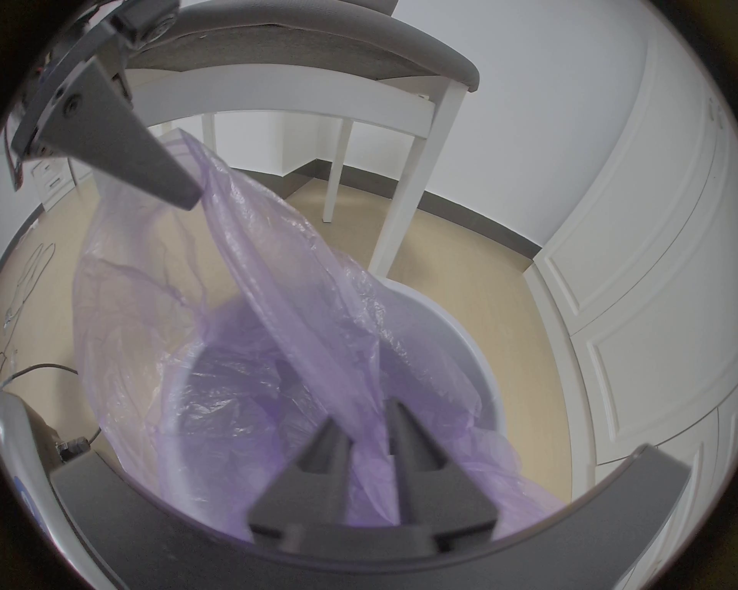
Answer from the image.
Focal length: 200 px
Q1. Guess how far pixel x=266, y=137 is from the lens.
(A) 488 mm
(B) 816 mm
(C) 1365 mm
A1. (A)

Q2. From this vantage point, how far off is pixel x=288, y=174?
(A) 145 mm
(B) 298 mm
(C) 1259 mm
(D) 612 mm
A2. (D)

Q3. How far is pixel x=472, y=148 from me, looking through this camera?
(A) 631 mm
(B) 891 mm
A3. (A)

Q4. Please tell me the depth of pixel x=306, y=198 as seen from the camera.
(A) 1304 mm
(B) 701 mm
A4. (B)

Q5. Between pixel x=483, y=129 and pixel x=536, y=290, which is nearer the lens?
(A) pixel x=483, y=129
(B) pixel x=536, y=290
A5. (A)

Q6. How far apart are pixel x=491, y=282 and pixel x=288, y=174 in real space, point to point?
(A) 368 mm
(B) 556 mm
(C) 839 mm
(D) 1266 mm
A6. (C)

Q7. What's the straight distance from pixel x=536, y=290 over to pixel x=483, y=129?
(A) 2958 mm
(B) 1426 mm
(C) 331 mm
(D) 687 mm
A7. (D)

